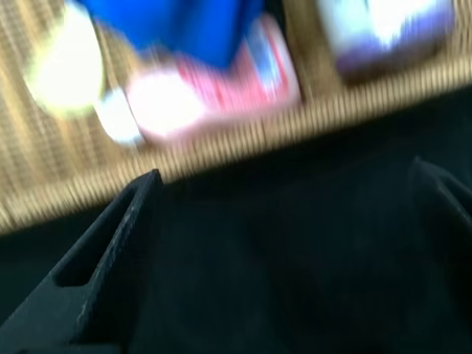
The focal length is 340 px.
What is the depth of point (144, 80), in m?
0.19
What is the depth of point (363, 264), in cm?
23.3
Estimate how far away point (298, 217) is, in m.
0.23
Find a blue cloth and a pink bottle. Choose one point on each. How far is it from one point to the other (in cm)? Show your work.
Blue cloth: pixel (198, 27), depth ≈ 16.4 cm
Pink bottle: pixel (182, 98), depth ≈ 19.2 cm
Offset across the image ≈ 3.1 cm
Depth offset = 19.2 - 16.4 = 2.8 cm
Total distance = sqrt(offset across the image^2 + depth offset^2) = sqrt(3.1^2 + 2.8^2) = 4.2 cm
